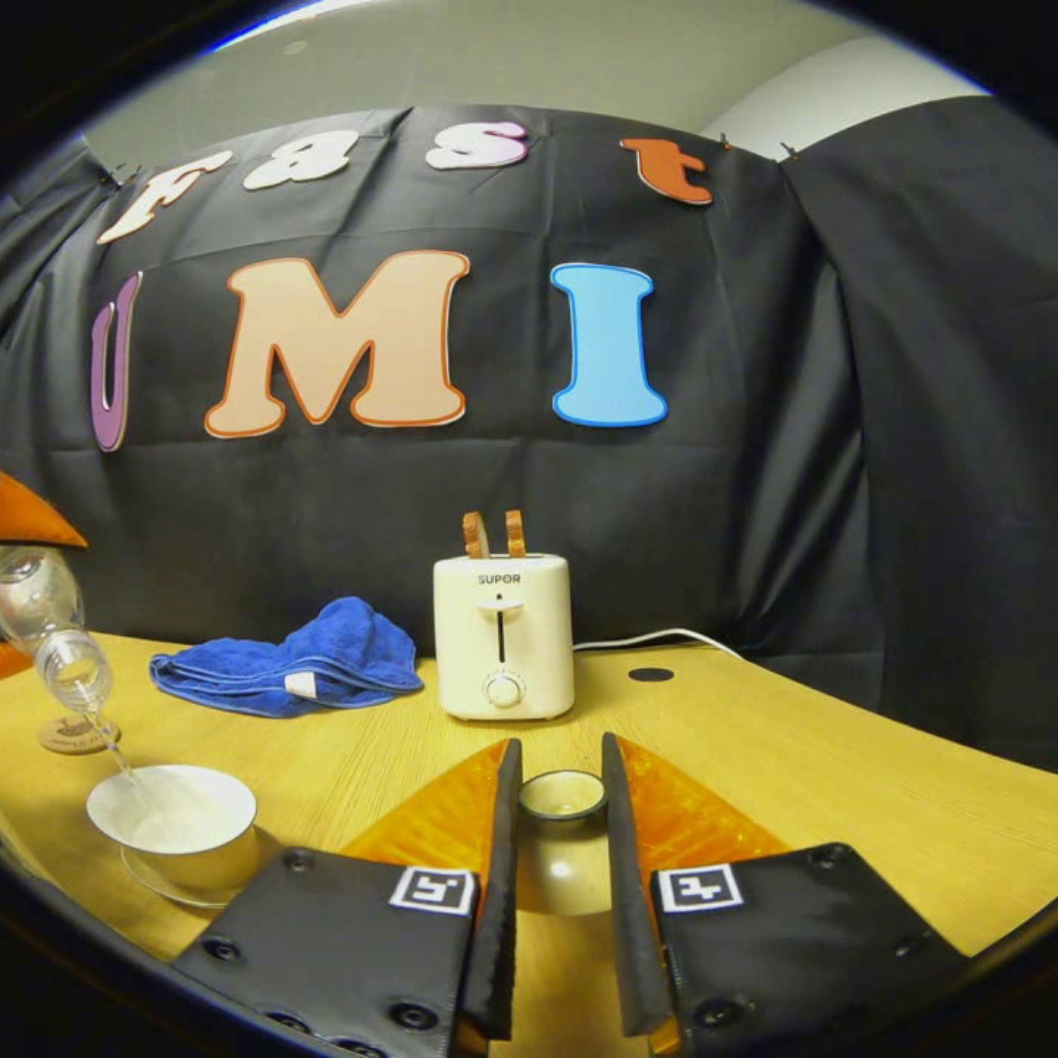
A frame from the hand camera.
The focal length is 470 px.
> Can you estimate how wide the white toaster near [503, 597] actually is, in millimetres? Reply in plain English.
The white toaster near [503, 597] measures 134 mm across.
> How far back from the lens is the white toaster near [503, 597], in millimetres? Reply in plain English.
Along the camera's viewing axis, the white toaster near [503, 597] is 433 mm out.
